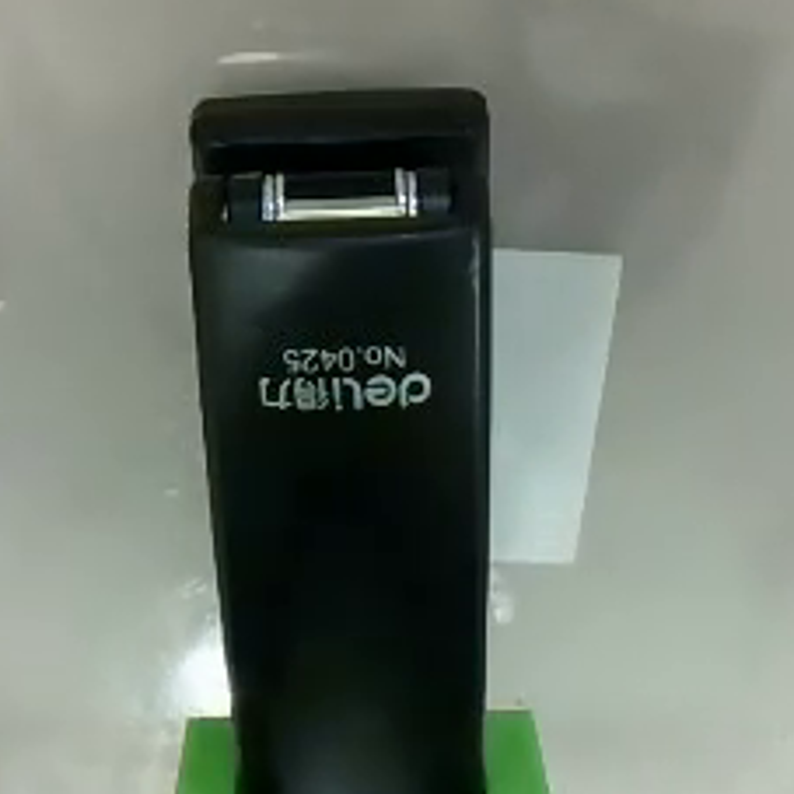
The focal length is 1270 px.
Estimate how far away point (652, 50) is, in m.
0.138
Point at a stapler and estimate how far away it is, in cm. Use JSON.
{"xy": [341, 554], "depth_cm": 11.6}
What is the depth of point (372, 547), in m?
0.116
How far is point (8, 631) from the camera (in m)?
0.188
